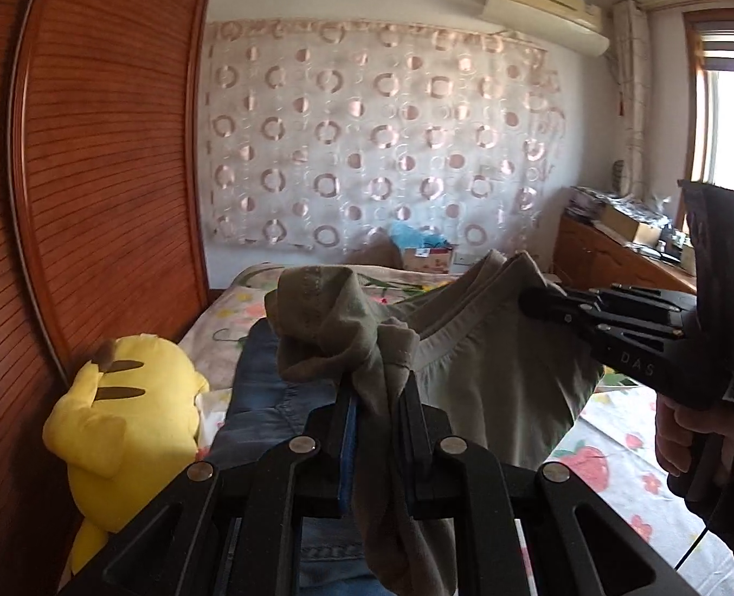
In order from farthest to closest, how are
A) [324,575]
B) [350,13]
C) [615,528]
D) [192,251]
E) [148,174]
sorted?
[350,13] → [192,251] → [148,174] → [324,575] → [615,528]

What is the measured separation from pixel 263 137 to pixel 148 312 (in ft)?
4.393

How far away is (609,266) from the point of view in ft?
4.929

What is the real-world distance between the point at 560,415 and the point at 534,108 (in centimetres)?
210.5

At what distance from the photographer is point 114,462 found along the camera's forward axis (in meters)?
0.285

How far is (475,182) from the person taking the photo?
1.838m

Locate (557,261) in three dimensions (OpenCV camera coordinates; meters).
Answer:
(1.268, -0.246, 1.991)

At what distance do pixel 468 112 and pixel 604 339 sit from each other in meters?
1.929

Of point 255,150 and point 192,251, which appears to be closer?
point 192,251

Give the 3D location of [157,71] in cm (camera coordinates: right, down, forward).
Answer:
(-55.3, -59.2, 60.0)

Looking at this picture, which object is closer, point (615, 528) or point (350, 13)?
point (615, 528)

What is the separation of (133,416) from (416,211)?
1802 millimetres

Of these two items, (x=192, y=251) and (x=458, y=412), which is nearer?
(x=458, y=412)

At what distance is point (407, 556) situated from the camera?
8.4 centimetres

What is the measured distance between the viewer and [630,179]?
4.800 ft

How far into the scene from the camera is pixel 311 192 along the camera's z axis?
1.839m

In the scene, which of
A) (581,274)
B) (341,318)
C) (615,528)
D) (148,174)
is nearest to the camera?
(615,528)

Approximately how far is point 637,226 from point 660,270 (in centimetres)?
30.4

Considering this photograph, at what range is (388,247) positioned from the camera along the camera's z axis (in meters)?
1.987

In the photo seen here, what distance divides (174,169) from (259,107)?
106.8 cm

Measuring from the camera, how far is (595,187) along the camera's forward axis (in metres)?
1.799

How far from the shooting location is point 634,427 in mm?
310

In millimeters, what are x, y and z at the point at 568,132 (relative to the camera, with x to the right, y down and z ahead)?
(1265, -1058, 1661)
